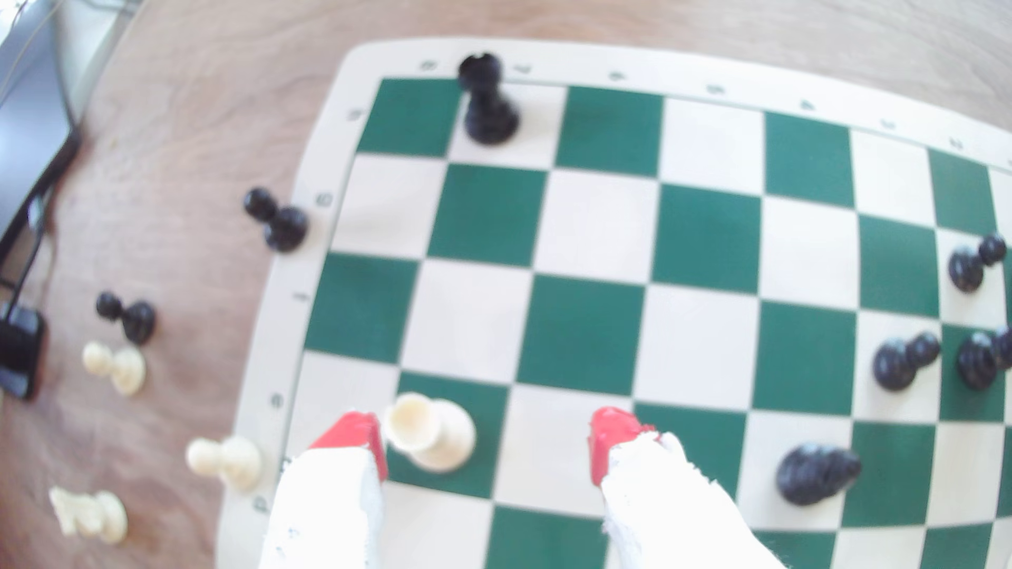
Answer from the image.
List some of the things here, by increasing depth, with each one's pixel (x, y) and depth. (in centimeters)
1. black chess pawn: [811, 473]; 15.9 cm
2. white chess pawn: [438, 435]; 16.7 cm
3. black chess pawn: [981, 357]; 17.1 cm
4. black chess pawn: [896, 363]; 17.6 cm
5. white chess pawn: [101, 514]; 17.7 cm
6. white chess pawn: [236, 460]; 18.3 cm
7. black chess pawn: [966, 265]; 18.7 cm
8. green and white chessboard: [748, 262]; 20.5 cm
9. white chess pawn: [126, 368]; 20.7 cm
10. black chess pawn: [138, 320]; 21.4 cm
11. black chess pawn: [285, 228]; 21.8 cm
12. black chess pawn: [490, 118]; 21.8 cm

